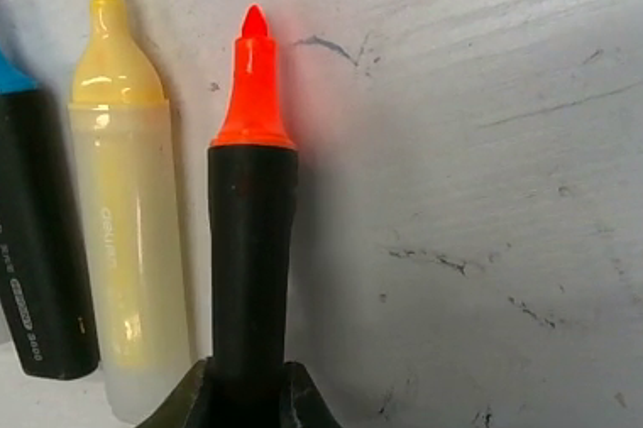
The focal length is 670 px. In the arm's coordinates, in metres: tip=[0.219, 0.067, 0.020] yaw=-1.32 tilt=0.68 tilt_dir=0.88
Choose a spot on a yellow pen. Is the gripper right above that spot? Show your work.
Yellow pen: pixel (127, 227)
Spot straight below the gripper: (270, 361)
Gap right in the image ≈ -0.028 m
Gap up in the image ≈ 0.032 m
Image right, in the arm's axes = (cos(yaw), sin(yaw)) = (cos(-1.32), sin(-1.32)) = (0.248, -0.969)
Image up, in the arm's axes = (-sin(yaw), cos(yaw)) = (0.969, 0.248)
Move = gap right × image right + gap up × image up = -0.028 × (0.248, -0.969) + 0.032 × (0.969, 0.248) = (0.024, 0.035) m
Target = tip + move = (0.219, 0.067) + (0.024, 0.035) = (0.243, 0.102) m
Length of the move = √(0.024² + 0.035²) = 0.042 m
Lined up (within 0.02 m)? 0.042 ≥ 0.02, so no
